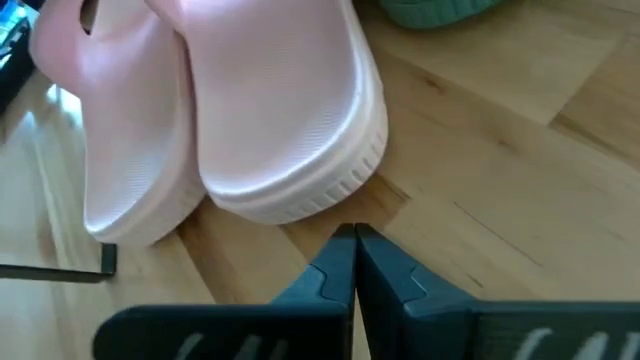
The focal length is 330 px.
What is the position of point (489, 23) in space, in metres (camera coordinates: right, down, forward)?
(0.063, -0.060, 0.123)

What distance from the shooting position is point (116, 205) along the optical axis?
15.0 centimetres

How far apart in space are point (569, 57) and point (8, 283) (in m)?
0.357

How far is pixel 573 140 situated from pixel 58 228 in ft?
0.987

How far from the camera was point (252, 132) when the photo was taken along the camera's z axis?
0.395ft

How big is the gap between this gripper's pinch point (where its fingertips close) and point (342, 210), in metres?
0.019

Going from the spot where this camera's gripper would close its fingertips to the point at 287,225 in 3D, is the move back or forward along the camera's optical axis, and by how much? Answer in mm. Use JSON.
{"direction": "forward", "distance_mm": 28}

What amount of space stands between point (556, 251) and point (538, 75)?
0.193 ft

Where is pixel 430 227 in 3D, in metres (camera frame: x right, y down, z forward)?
(0.035, 0.016, 0.109)

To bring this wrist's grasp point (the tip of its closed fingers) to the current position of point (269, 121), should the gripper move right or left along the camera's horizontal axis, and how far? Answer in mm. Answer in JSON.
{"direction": "left", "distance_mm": 31}

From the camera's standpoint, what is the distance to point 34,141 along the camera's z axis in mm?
306

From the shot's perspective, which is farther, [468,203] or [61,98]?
[61,98]

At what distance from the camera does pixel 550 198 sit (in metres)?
0.095

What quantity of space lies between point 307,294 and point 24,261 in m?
0.282

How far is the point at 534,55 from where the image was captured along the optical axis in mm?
111

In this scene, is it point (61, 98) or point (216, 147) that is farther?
point (61, 98)

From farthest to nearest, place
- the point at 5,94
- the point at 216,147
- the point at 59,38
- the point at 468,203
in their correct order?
1. the point at 5,94
2. the point at 59,38
3. the point at 216,147
4. the point at 468,203

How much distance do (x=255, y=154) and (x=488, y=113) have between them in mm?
83

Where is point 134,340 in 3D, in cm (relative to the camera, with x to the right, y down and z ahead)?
(-2.1, 1.8, 3.6)

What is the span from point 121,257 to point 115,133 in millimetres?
70

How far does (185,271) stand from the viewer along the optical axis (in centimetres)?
15.6

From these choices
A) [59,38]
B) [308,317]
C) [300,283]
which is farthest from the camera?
[59,38]

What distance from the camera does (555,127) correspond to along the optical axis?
10.1cm

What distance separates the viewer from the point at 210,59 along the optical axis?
15.3cm

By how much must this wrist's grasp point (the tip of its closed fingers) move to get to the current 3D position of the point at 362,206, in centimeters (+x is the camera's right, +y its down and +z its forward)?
(0.3, -0.9, 1.4)

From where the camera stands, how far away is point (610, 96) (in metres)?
0.097
